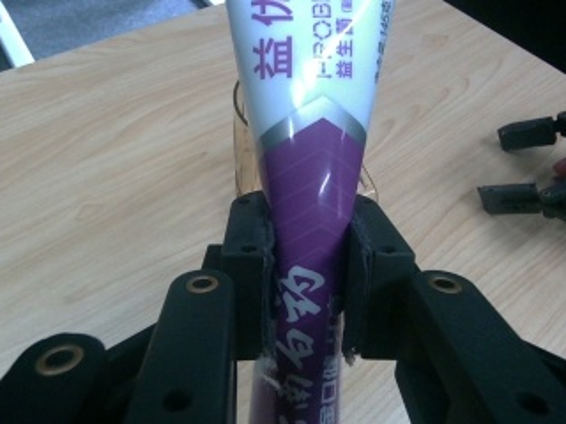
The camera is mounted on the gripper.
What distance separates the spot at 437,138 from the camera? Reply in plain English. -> The camera is 35.9 cm from the spot at 437,138.
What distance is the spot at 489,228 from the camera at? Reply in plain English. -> I'd say 30.8 cm.
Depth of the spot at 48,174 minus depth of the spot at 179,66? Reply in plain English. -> Around -8.8 cm, I think.
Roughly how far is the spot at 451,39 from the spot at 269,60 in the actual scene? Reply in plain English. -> Around 45.5 cm, point to point.
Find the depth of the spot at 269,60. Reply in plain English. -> Close to 7.9 cm.
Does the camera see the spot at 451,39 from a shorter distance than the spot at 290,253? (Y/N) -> N
